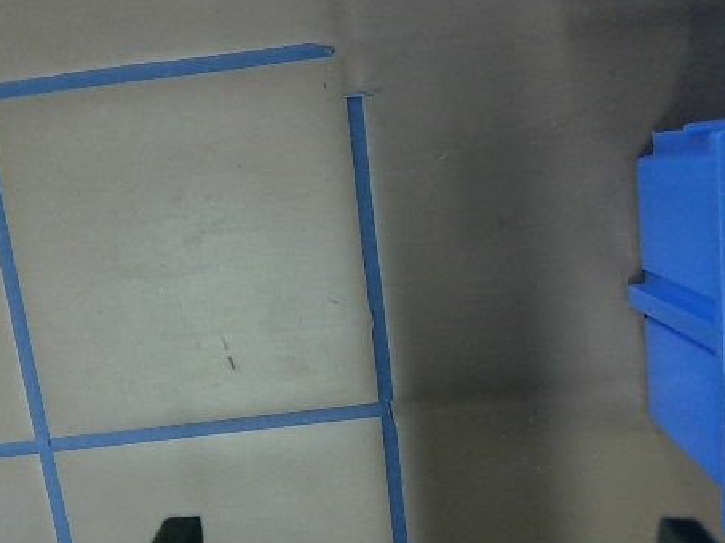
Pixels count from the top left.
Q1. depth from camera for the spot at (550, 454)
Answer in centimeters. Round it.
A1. Around 51 cm.

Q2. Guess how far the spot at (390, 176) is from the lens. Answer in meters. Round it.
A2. Around 0.48 m.

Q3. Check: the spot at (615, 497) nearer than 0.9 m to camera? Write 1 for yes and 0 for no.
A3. 1

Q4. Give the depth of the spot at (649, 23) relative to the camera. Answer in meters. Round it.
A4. Around 0.46 m.

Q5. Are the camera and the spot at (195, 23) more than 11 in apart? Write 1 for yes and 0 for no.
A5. 1

